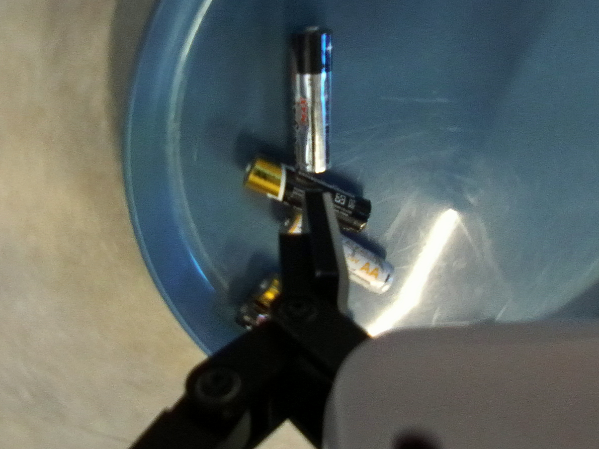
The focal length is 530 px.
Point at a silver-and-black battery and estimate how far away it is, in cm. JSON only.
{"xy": [313, 102], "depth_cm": 18.7}
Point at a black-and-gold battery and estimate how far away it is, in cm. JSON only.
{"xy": [269, 179], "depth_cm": 19.2}
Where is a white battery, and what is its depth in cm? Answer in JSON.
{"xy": [370, 267], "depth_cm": 21.2}
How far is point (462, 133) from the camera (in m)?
0.200
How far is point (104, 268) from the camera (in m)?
0.223
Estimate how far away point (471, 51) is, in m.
0.188
